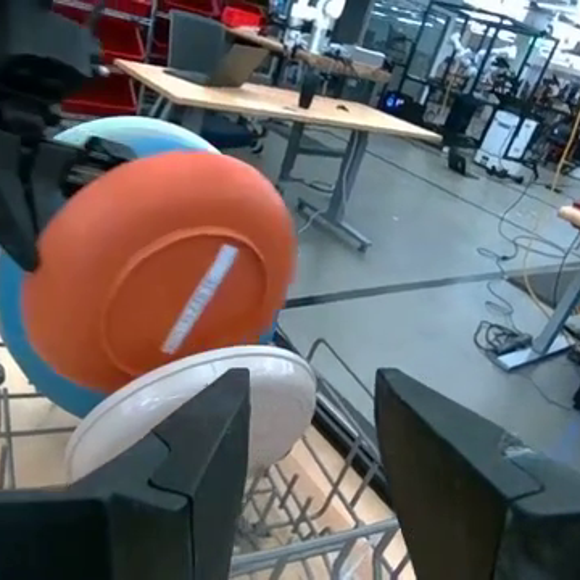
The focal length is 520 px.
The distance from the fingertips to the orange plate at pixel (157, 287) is 21.7 centimeters.
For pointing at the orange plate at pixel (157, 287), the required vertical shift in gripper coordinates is down.
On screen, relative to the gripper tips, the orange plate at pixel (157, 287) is higher.
